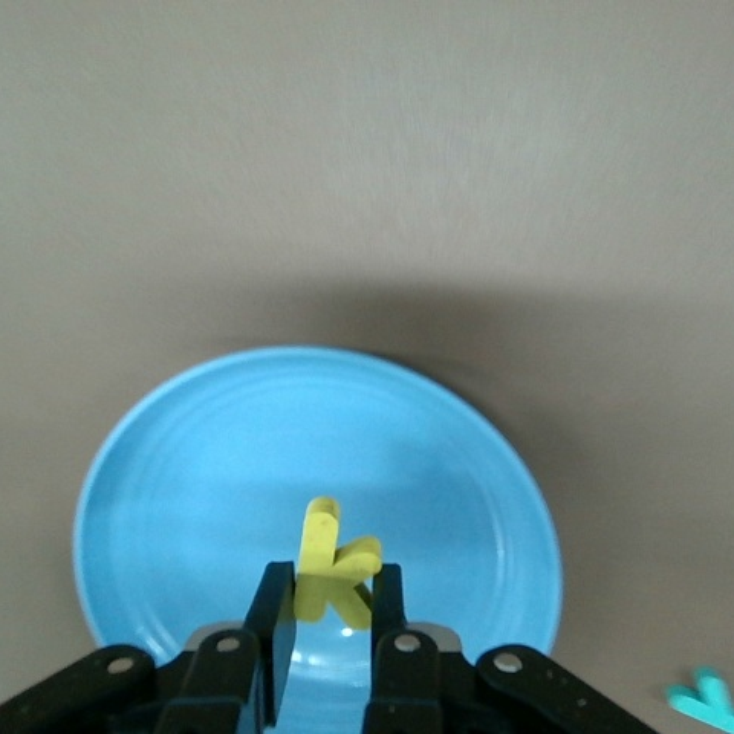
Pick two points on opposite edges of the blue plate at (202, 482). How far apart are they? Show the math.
True size: about 18.5 cm
Opposite edges: (78, 506), (543, 502)
Size in pixels = sqrt((543 - 78)^2 + (506 - 502)^2) = 465 px
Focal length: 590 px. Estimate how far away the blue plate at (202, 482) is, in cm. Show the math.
Depth = focal length * true size / size in pixels = 590 * 18.5 / 465 = 23.5 cm
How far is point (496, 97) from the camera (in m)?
0.215
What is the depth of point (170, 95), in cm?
22.5
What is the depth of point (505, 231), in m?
0.226
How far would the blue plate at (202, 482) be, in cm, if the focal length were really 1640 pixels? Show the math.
Depth = focal length * true size / size in pixels = 1640 * 18.5 / 465 = 65.2 cm
